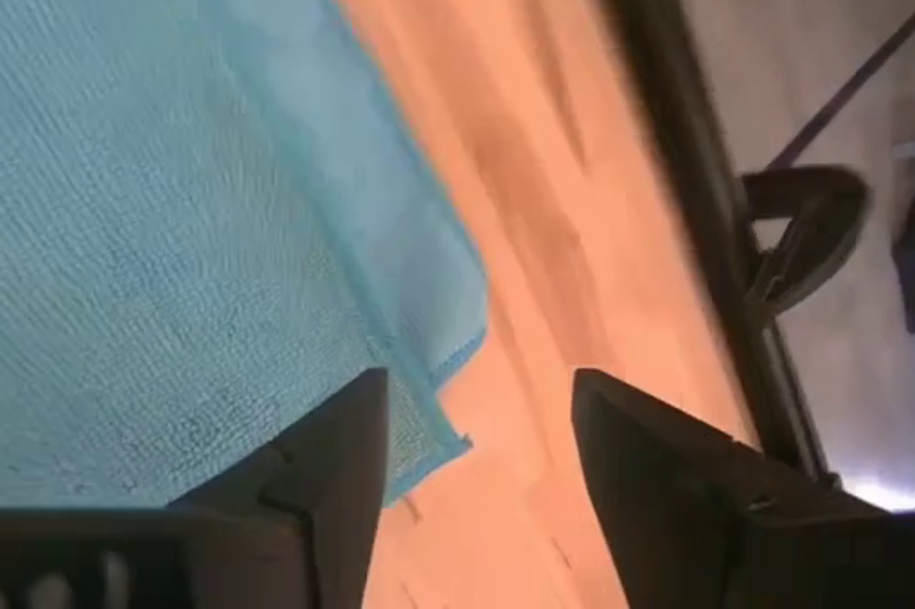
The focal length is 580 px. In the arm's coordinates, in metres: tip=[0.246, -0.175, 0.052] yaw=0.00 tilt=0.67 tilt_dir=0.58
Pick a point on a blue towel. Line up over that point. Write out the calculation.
Blue towel: pixel (159, 241)
Going straight down, the gripper lands at: (334, 350)
Offset right in the image ≈ -0.046 m
Offset up in the image ≈ 0.029 m
Image right, in the arm's axes = (cos(yaw), sin(yaw)) = (cos(0.00), sin(0.00)) = (1.000, 0.000)
Image up, in the arm's axes = (-sin(yaw), cos(yaw)) = (0.000, 1.000)
Move = offset right * image right + offset up * image up = -0.046 * (1.000, 0.000) + 0.029 * (0.000, 1.000) = (-0.046, 0.029) m
New position = tip + move = (0.246, -0.175) + (-0.046, 0.029) = (0.200, -0.146) m
Distance to move = sqrt((-0.046)^2 + 0.029^2) = 0.054 m
Already lined up (within 0.02 m)? 0.054 >= 0.02, so no
